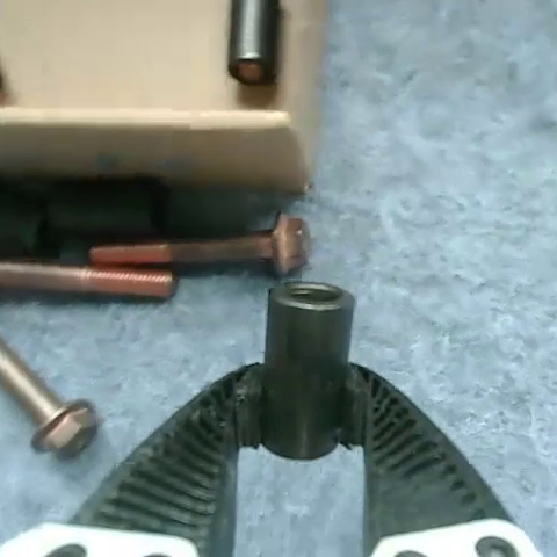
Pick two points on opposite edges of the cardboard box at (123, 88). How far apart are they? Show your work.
Actual size ≈ 11.6 cm
Opposite edges: (8, 84), (318, 96)
Apparent size = √((318 − 8)² + (96 − 84)²) = 310 px
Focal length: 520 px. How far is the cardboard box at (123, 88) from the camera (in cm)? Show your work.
Depth = focal length × actual size ÷ apparent size = 520 × 11.6 ÷ 310 = 19.5 cm
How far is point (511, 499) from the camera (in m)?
0.164
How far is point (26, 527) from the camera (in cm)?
17.1
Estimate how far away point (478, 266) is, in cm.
17.6
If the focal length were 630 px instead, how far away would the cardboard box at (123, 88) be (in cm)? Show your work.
Depth = focal length × actual size ÷ apparent size = 630 × 11.6 ÷ 310 = 23.6 cm
